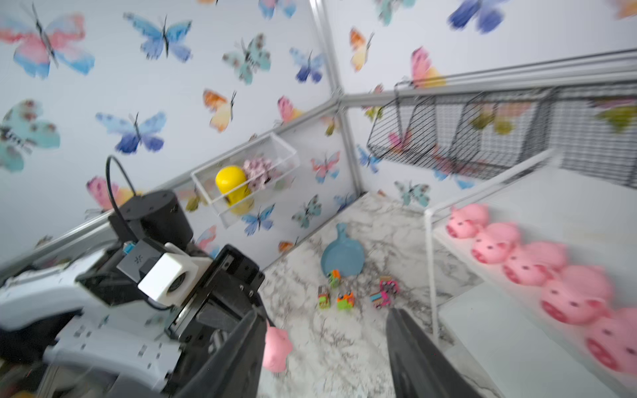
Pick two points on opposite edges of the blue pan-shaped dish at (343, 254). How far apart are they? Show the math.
True size ≈ 13.0 cm
Edge pixels: (325, 249), (363, 250)
Size in pixels = √((363 − 325)² + (250 − 249)²) = 38 px
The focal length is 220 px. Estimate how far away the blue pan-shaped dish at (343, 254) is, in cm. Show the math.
Depth = focal length × true size / size in pixels = 220 × 13.0 / 38 = 75.3 cm
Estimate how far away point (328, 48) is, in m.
0.760
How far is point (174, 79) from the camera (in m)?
0.601
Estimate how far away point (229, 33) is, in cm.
64.4
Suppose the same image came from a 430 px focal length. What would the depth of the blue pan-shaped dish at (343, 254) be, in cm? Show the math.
Depth = focal length × true size / size in pixels = 430 × 13.0 / 38 = 147.1 cm
